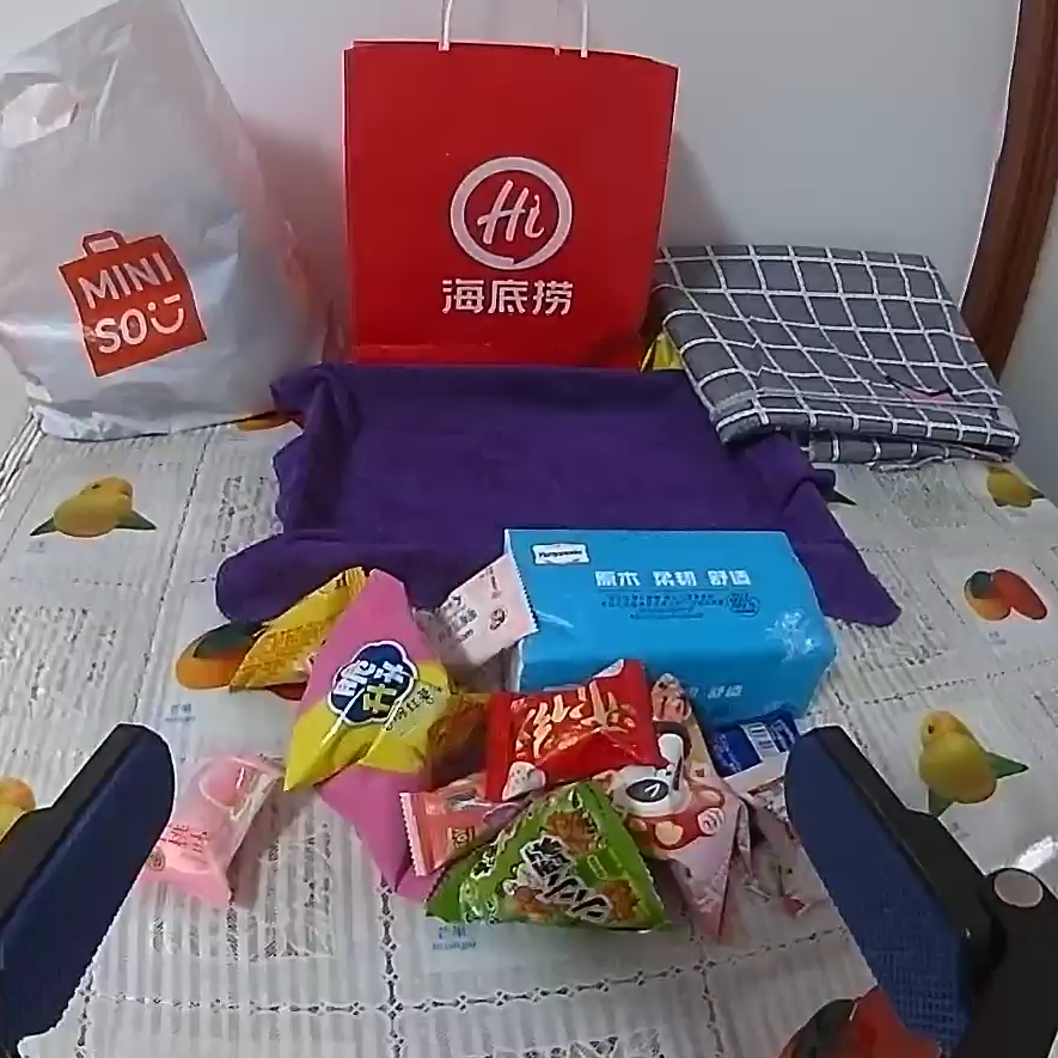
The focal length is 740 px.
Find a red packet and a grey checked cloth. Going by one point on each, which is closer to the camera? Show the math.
Red packet: pixel (563, 735), depth ≈ 27.2 cm
Grey checked cloth: pixel (836, 347), depth ≈ 56.8 cm
Compare the depths: 27.2 < 56.8
Closer: red packet
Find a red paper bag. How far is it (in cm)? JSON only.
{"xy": [503, 173], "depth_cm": 45.0}
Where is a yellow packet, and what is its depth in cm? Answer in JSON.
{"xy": [291, 638], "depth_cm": 32.1}
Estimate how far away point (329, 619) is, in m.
0.32
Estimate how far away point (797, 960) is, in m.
0.24
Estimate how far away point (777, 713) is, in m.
0.33
